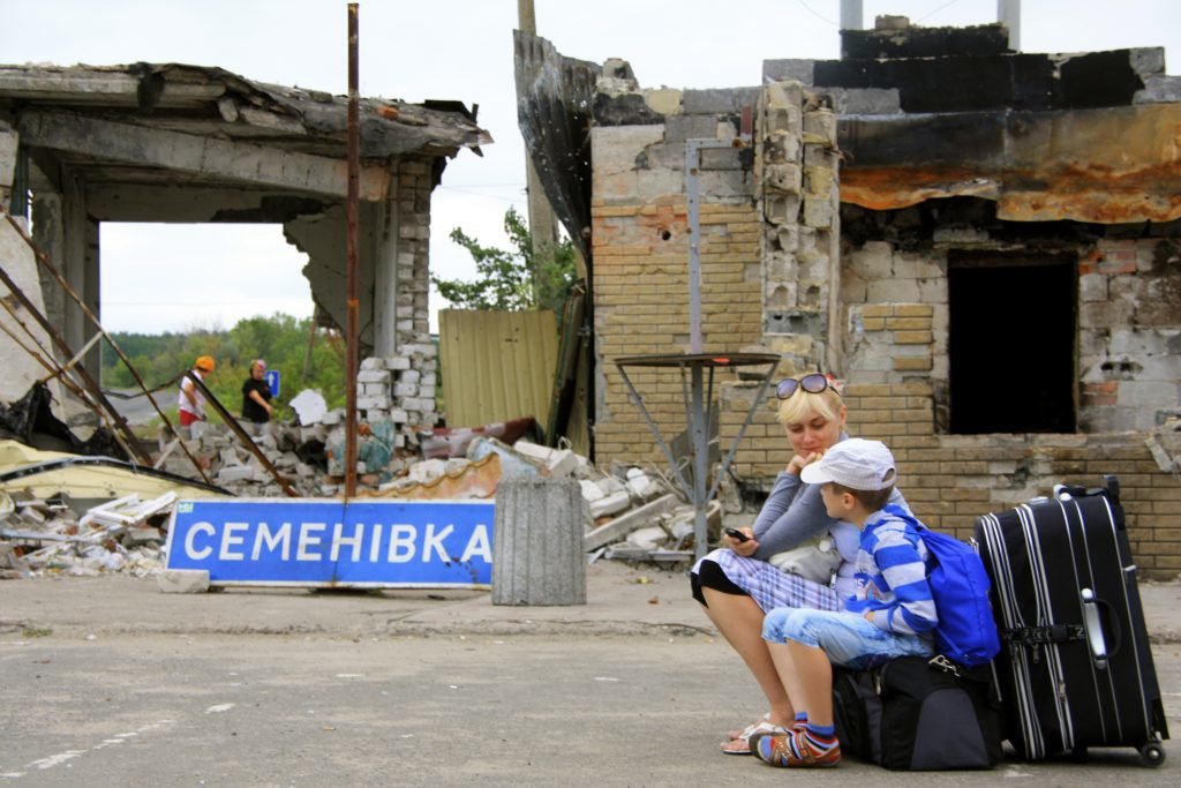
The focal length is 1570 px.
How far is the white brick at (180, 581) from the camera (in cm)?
968.8
